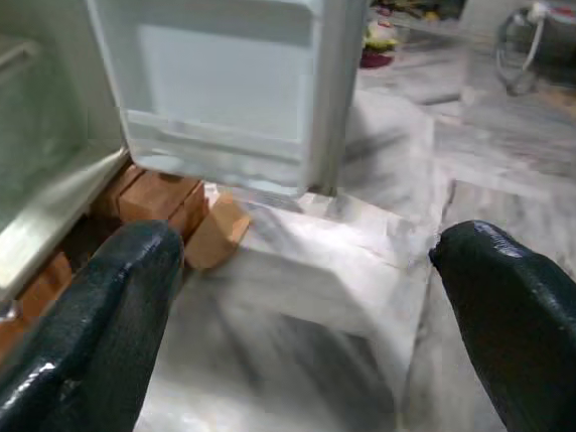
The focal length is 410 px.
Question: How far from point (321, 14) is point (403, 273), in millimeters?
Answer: 684

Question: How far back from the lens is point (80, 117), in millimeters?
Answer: 759

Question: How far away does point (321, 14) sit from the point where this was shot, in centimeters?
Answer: 49.0

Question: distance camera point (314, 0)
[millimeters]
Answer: 482

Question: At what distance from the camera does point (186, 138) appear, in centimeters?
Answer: 69.7

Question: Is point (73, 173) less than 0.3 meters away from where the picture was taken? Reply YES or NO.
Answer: NO

